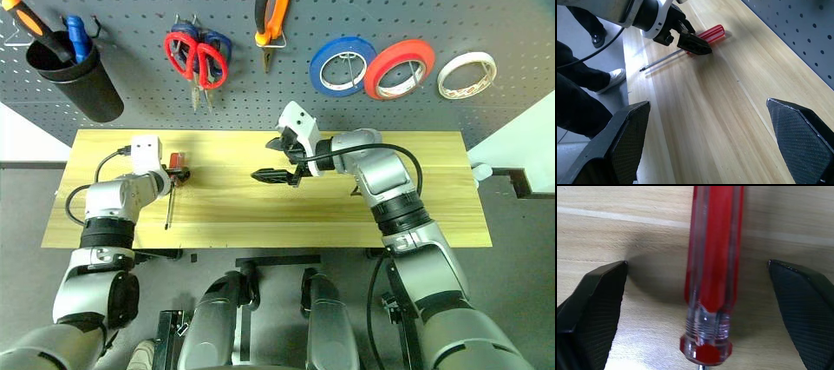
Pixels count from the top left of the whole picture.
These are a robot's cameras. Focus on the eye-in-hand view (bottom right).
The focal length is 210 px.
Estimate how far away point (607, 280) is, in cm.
7.8
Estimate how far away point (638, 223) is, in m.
0.106
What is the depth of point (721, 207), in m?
0.088
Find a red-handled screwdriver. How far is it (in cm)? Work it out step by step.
Location: (714, 264)
Edges: (686, 266), (738, 271)
Size in pixels = √((738 − 686)² + (271 − 266)²) = 52 px
Real size ≈ 2.2 cm
Distance = focal length × real size ÷ size in pixels = 210 × 2.2 ÷ 52 = 8.9 cm
